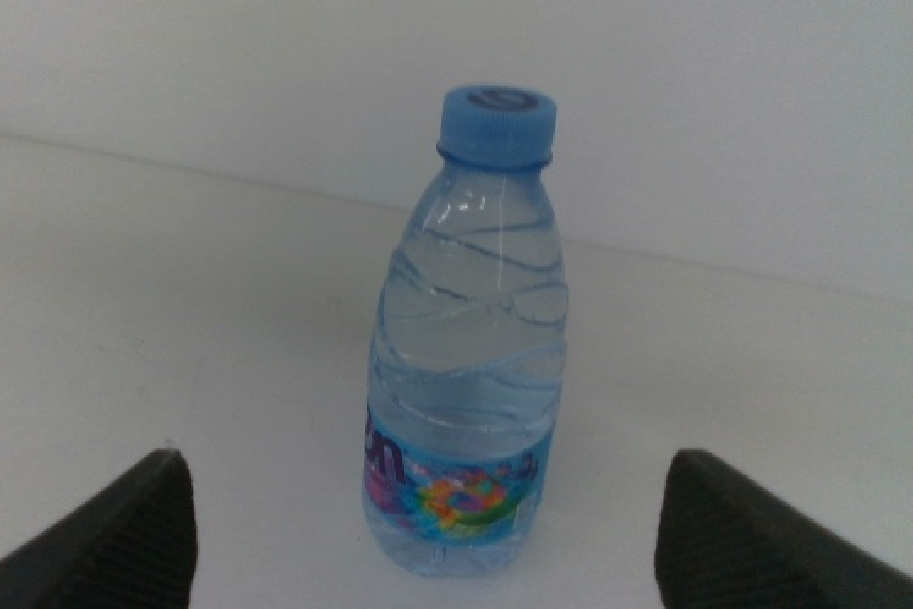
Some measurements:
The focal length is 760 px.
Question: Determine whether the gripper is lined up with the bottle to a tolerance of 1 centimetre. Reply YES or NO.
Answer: NO

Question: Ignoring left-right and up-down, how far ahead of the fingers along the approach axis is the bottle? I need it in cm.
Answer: about 9.8 centimetres

